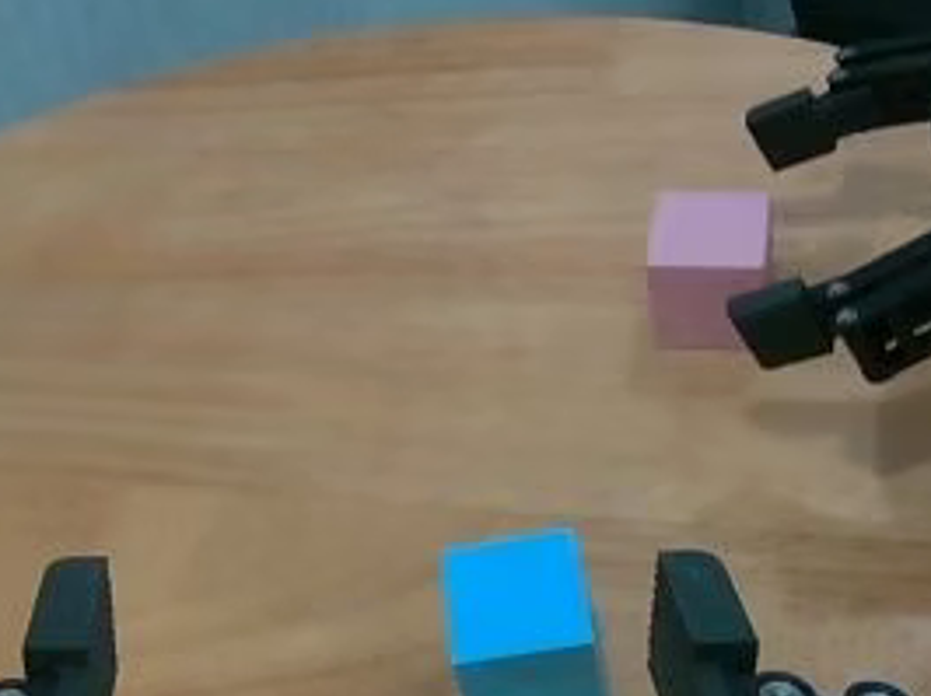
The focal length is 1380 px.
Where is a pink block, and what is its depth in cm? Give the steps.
Location: (712, 232)
Endpoints: (708, 194), (708, 348)
Size in pixels = 348 - 194 = 154 px
Real size: about 4.1 cm
Distance from the camera = focal length * real size / size in pixels = 1380 * 4.1 / 154 = 36.7 cm
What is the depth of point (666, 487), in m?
0.339
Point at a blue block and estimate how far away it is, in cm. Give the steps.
Location: (516, 599)
Endpoints: (453, 647), (598, 624)
Size in pixels = sqrt((598 - 453)^2 + (647 - 624)^2) = 147 px
Real size: about 3.0 cm
Distance from the camera = focal length * real size / size in pixels = 1380 * 3.0 / 147 = 28.2 cm
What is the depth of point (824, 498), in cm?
32.5
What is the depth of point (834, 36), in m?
1.064
